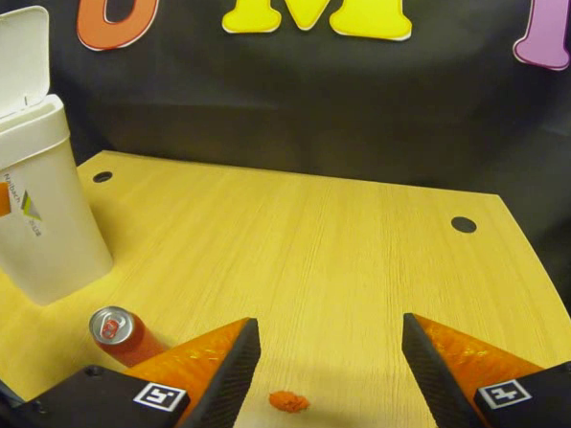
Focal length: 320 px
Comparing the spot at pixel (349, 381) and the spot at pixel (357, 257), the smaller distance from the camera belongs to the spot at pixel (349, 381).
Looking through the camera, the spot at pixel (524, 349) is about 27.5 cm away.
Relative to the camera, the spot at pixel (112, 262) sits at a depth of 44.7 cm.
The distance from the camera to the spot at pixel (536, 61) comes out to 39.0 cm.
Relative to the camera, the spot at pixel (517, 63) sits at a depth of 41.0 cm.
